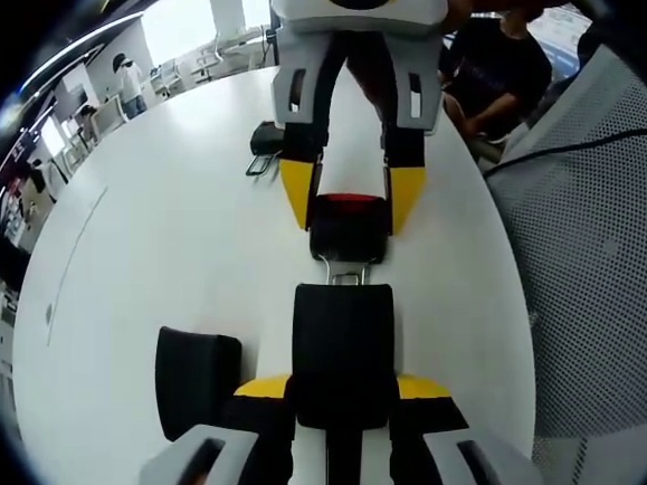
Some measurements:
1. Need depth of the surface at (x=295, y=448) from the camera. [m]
0.095 metres
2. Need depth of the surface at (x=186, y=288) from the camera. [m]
0.158 metres
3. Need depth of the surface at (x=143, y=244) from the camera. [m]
0.189 metres
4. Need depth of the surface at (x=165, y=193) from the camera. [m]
0.226 metres
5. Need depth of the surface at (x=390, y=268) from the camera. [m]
0.153 metres
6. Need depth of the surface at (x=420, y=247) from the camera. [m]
0.161 metres
